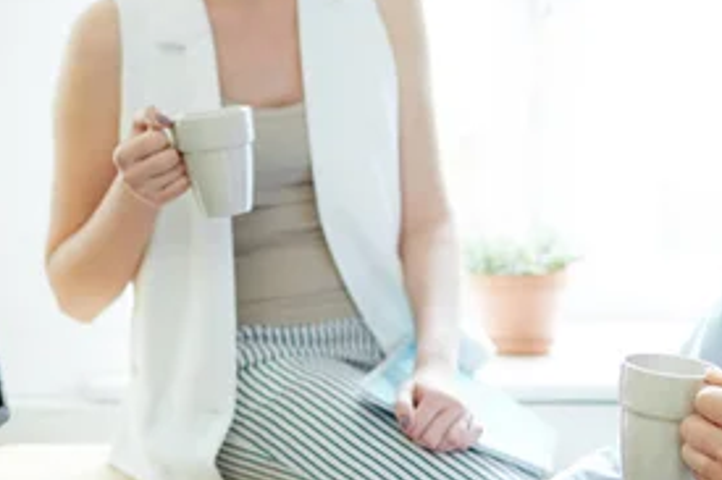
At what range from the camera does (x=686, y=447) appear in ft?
3.06

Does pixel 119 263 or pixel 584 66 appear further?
pixel 584 66

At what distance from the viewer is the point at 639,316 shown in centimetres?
285

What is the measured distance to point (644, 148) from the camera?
284 cm

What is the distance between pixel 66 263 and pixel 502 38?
136 cm

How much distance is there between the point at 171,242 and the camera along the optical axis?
174cm

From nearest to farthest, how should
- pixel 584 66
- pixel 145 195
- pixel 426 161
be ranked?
pixel 145 195, pixel 426 161, pixel 584 66

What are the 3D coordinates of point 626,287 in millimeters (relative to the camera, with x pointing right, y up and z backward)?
(595, -107, -2846)

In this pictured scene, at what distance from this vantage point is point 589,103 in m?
2.84

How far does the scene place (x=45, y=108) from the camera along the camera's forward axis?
7.97 ft

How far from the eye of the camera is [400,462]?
5.05 feet

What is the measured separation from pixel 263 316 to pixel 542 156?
123 cm

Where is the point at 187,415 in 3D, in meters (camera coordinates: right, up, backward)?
(-0.21, -0.22, -1.66)

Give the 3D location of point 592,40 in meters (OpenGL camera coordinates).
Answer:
(0.52, 0.45, -2.81)

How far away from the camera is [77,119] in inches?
68.7

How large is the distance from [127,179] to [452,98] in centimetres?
142

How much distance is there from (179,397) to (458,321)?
0.39 meters

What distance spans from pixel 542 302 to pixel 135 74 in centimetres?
108

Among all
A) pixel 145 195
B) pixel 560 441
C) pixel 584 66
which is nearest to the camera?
pixel 145 195

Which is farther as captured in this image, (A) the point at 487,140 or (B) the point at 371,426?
(A) the point at 487,140

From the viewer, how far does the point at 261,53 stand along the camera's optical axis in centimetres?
180

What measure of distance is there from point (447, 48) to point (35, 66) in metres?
0.89

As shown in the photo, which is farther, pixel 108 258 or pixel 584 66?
pixel 584 66
